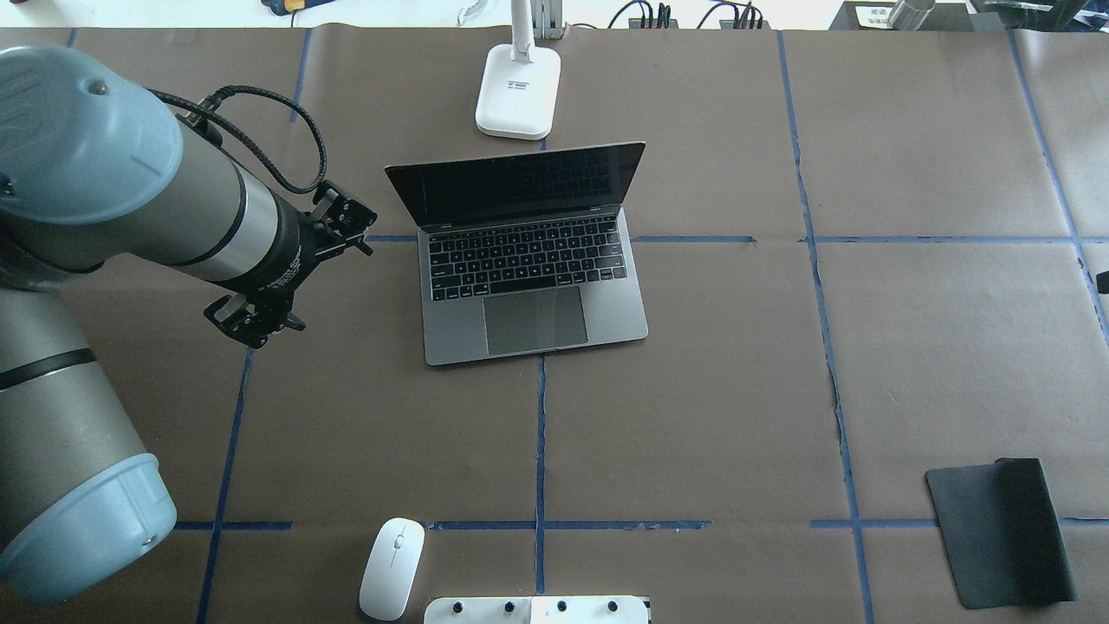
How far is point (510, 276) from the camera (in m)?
0.862
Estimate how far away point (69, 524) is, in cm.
28.7
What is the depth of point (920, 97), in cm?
99.0
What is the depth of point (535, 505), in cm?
76.5
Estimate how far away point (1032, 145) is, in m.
0.967
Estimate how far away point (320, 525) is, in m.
0.755
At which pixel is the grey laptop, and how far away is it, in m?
(473, 218), 0.895 m
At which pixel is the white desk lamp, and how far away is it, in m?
(517, 95), 0.965 m
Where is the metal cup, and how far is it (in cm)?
(910, 15), 107.9 cm
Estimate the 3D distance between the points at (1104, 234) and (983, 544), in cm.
51.6
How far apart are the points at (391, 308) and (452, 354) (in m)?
0.116
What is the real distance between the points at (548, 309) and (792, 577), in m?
0.457
